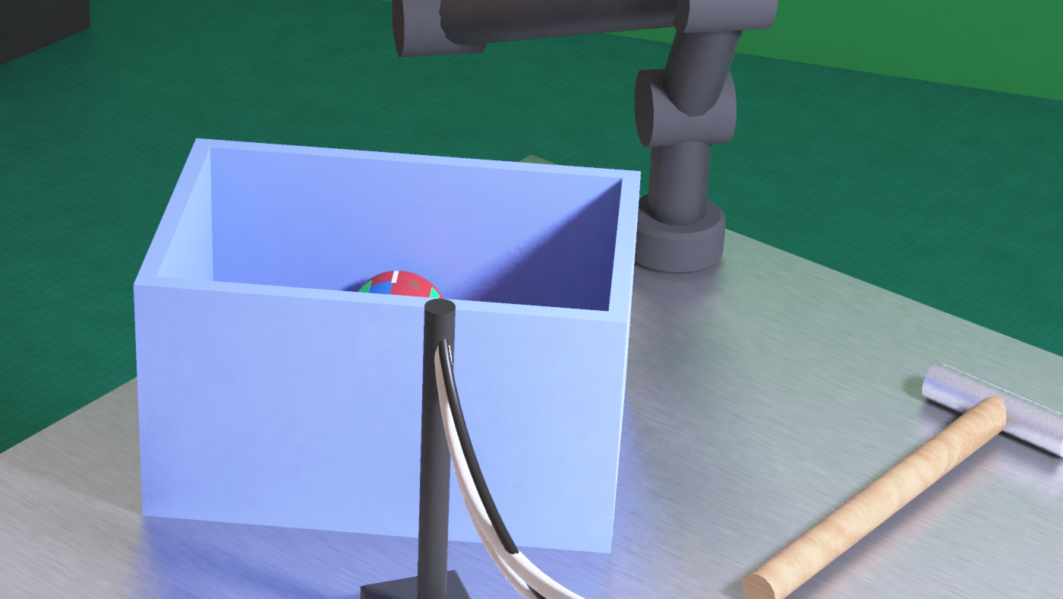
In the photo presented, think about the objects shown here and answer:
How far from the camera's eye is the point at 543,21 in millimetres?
1876

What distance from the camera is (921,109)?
4.301m

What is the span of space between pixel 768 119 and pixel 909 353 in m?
2.401

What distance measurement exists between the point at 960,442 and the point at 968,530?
75 millimetres

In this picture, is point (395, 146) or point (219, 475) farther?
point (395, 146)

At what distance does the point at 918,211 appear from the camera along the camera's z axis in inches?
156.83

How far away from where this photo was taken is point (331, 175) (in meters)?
1.732

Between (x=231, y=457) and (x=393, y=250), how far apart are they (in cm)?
21.0

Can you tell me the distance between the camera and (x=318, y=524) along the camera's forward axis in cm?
164.4

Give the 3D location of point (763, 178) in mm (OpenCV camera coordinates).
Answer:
(365, -190, 4058)

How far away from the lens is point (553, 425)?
159.3 centimetres

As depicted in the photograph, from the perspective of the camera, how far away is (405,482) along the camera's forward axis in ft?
5.324

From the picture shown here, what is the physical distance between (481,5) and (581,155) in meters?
2.197

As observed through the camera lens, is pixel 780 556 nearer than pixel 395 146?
Yes

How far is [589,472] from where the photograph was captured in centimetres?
160.8

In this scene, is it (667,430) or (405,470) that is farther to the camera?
(667,430)

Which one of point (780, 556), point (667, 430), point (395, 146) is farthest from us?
point (395, 146)

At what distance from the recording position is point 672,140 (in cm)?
190.5

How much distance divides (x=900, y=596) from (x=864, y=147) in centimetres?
261.2

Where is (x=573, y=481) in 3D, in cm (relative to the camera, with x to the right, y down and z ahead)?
(2.6, 11.4, 161.2)

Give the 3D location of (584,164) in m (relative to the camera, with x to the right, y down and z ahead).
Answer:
(0.083, -0.213, 4.072)

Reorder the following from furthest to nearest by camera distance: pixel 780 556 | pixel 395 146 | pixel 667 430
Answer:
pixel 395 146 > pixel 667 430 > pixel 780 556

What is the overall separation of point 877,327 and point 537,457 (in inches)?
15.44
